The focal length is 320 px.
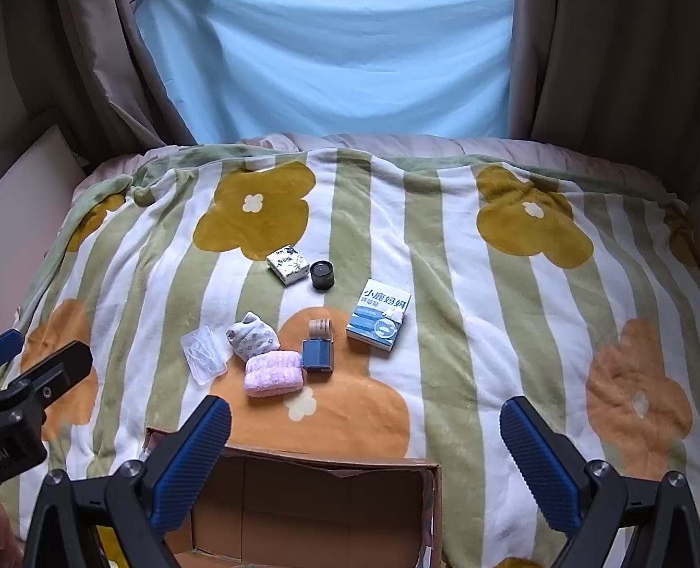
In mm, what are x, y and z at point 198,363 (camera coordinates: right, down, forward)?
(-235, 119, 447)

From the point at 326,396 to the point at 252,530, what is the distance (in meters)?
0.21

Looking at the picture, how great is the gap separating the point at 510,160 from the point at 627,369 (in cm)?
53.3

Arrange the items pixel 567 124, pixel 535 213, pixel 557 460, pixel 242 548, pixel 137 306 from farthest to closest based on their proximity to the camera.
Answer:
pixel 567 124 → pixel 535 213 → pixel 137 306 → pixel 242 548 → pixel 557 460

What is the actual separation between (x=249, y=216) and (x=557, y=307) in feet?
1.89

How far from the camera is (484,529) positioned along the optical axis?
0.26 m

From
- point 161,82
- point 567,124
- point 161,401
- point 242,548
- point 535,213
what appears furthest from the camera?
point 161,82

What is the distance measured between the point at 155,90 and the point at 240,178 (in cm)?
54.3

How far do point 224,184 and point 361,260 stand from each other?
1.287 ft

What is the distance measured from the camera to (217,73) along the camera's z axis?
0.79 m

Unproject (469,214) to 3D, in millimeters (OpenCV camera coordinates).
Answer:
(222, -134, 562)

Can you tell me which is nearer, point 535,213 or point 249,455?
point 249,455

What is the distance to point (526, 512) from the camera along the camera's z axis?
0.841ft

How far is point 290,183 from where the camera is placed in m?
0.63

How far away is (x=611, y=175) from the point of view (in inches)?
23.56

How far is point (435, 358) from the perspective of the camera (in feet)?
1.34

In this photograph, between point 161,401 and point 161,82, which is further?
point 161,82

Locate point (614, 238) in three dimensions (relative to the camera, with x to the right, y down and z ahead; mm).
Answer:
(570, -115, 515)

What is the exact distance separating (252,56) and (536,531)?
1.21m

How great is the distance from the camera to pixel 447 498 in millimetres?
288

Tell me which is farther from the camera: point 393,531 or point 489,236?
point 489,236

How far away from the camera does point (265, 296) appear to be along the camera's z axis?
0.49 m

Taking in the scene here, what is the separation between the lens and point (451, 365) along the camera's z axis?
39.6 cm
